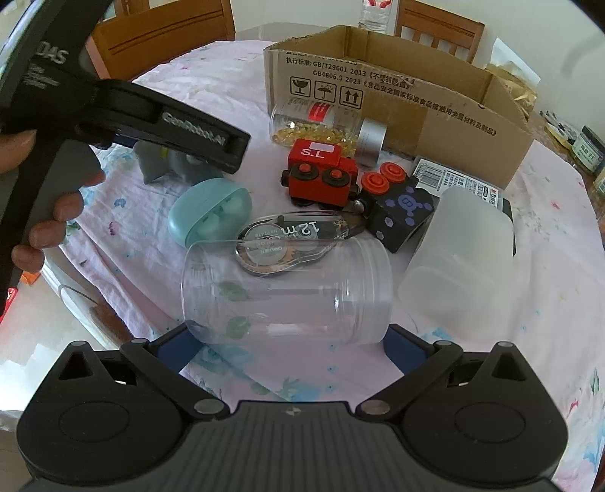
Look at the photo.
<question>From this vantage point, how far off is the dark blue wagon at column 397, row 208 (cm)?</question>
<answer>17 cm.</answer>
<question>From this vantage point, how far off is the teal case at column 210, row 211 (cm)?</question>
<answer>17 cm.</answer>
<question>From this vantage point, how far off is the open cardboard box at column 397, row 101 (cm)?</question>
<answer>20 cm.</answer>
<question>From this vantage point, how far off is the red toy train at column 321, row 174 (cm)?</question>
<answer>18 cm.</answer>
<question>From this vantage point, how far off is the frosted plastic container at column 461, row 253 (cm)?</question>
<answer>14 cm.</answer>
<question>From this vantage point, how far off is the spot at column 75, row 226 (cm)?</question>
<answer>19 cm.</answer>
